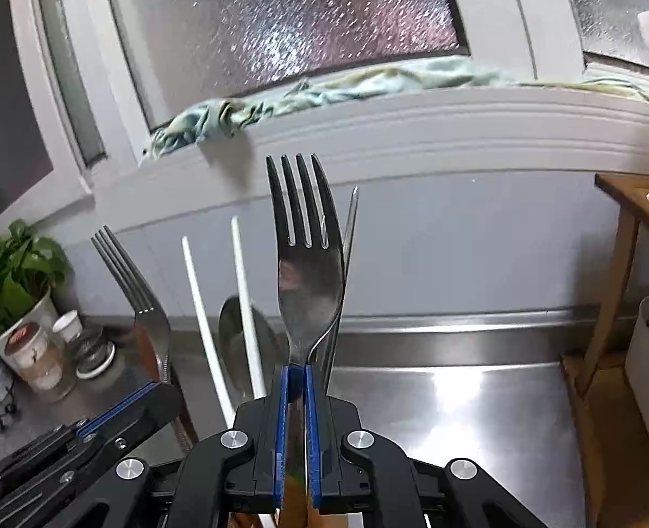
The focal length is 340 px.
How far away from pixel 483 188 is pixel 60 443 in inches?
12.54

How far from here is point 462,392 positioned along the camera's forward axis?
277 mm

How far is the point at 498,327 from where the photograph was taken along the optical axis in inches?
10.90

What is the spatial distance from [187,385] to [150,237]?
182mm

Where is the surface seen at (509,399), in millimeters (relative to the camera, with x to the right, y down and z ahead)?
(173, 118, 254)

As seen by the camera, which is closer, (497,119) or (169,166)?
(497,119)

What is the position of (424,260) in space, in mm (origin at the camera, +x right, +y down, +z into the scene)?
(87, -4, 281)

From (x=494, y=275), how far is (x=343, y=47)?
235 millimetres

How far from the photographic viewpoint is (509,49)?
202 millimetres

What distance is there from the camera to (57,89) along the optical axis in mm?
263

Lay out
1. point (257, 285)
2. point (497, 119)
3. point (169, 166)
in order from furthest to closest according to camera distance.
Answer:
point (257, 285), point (169, 166), point (497, 119)

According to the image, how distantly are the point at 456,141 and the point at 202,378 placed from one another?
0.365 metres

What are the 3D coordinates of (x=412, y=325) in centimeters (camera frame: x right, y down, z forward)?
(8.4, 5.7, 30.6)

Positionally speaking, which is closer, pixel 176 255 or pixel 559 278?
pixel 559 278

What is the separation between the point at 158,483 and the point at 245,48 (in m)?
0.324

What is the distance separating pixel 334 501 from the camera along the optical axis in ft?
0.195

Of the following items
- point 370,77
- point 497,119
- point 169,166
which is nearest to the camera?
point 497,119

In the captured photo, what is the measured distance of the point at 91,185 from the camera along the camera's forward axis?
327mm

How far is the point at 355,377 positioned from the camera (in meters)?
0.325

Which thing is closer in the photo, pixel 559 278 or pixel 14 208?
pixel 559 278

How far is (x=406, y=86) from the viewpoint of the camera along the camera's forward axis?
0.714ft

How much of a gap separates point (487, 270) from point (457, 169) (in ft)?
0.306

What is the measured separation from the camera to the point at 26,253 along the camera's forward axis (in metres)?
0.362
